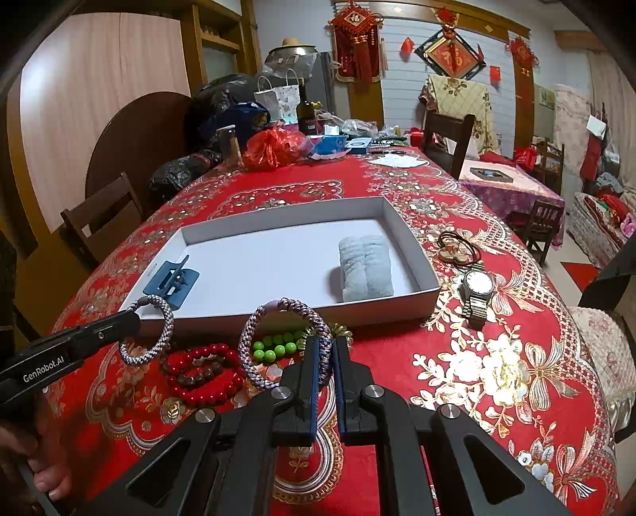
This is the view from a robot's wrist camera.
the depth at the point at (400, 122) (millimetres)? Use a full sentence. The z-distance from the camera to the point at (400, 122) is 2215 mm.
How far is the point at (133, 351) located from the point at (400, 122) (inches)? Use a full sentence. The direct distance between the point at (133, 351) and the point at (400, 122) works out to 116.6 in.
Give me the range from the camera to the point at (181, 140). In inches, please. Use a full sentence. The depth of the point at (181, 140) is 45.5 in.
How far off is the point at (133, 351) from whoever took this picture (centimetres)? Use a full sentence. Along the camera's viewing axis, the point at (133, 351) is 21.4 cm out.
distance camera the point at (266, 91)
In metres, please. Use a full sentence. In camera coordinates, the point at (266, 91) has a depth of 0.861 m.
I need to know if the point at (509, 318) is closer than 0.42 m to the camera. yes
